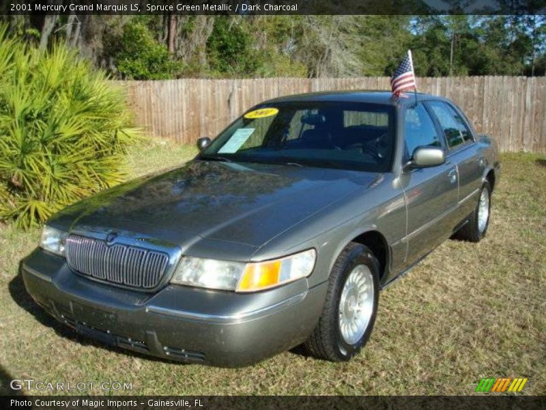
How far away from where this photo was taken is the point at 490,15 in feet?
144

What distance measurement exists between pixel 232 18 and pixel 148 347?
881 inches

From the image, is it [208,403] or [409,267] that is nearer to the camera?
[208,403]

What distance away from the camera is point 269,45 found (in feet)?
89.4

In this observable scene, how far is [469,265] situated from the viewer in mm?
5230

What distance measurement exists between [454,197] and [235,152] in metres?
1.93

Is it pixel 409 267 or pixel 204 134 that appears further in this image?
pixel 204 134

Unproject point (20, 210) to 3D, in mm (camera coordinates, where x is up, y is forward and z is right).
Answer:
(-64, 6188, -2810)

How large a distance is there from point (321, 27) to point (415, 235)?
27.4 metres

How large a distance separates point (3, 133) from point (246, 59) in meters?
19.2

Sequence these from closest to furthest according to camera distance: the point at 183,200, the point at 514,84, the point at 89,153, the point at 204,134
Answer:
the point at 183,200, the point at 89,153, the point at 514,84, the point at 204,134

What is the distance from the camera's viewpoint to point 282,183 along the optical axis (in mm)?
3684

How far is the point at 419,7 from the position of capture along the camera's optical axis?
1737 inches

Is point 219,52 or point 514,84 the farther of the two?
point 219,52

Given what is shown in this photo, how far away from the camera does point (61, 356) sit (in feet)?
11.6

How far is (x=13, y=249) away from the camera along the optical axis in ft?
18.3

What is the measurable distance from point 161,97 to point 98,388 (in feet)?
42.6

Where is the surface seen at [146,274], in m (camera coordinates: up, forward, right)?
(-0.37, 2.94, -0.67)

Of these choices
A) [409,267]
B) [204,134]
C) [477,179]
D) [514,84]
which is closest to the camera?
[409,267]

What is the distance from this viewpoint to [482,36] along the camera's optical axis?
4481cm

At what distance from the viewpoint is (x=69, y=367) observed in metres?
3.41

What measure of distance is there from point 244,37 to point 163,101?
32.1ft

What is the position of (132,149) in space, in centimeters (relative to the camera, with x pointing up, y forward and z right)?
(130, 1298, -329)
